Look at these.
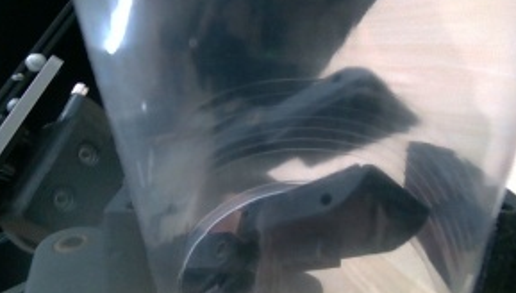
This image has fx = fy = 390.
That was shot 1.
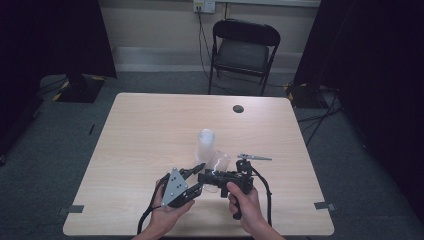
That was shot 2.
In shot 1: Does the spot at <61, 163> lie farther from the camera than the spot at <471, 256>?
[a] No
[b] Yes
b
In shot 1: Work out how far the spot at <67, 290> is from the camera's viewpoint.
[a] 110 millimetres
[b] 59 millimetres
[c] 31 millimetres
b
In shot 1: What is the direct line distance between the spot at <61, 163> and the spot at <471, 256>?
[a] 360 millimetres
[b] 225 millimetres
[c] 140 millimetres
c
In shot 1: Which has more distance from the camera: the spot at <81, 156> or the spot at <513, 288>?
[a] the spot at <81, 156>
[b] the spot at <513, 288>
a
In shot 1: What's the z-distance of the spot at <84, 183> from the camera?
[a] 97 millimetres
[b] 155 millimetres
b
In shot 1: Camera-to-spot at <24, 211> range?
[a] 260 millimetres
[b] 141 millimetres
b
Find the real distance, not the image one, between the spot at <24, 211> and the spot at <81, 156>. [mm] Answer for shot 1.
28 millimetres
